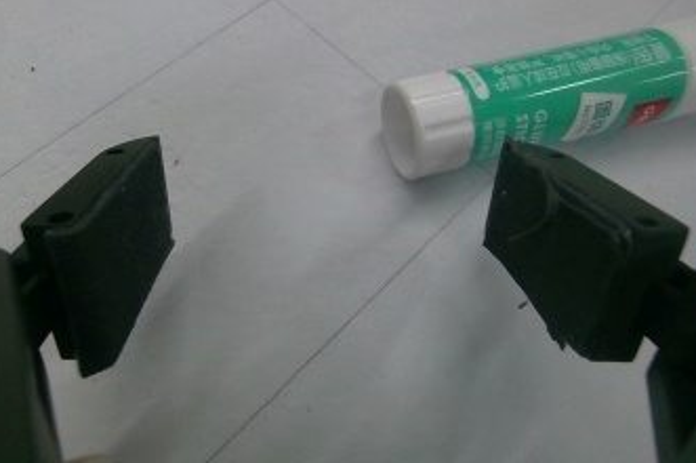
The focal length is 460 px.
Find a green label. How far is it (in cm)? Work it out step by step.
Position in the image: (575, 91)
Edge pixels: (564, 46), (583, 135)
Size in the image = √((583 − 564)² + (135 − 46)²) = 91 px
Actual size ≈ 2.2 cm
Depth = focal length × actual size ÷ size in the image = 460 × 2.2 ÷ 91 = 11.1 cm
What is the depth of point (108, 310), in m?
0.077
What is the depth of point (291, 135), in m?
0.131
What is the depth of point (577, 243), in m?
0.075
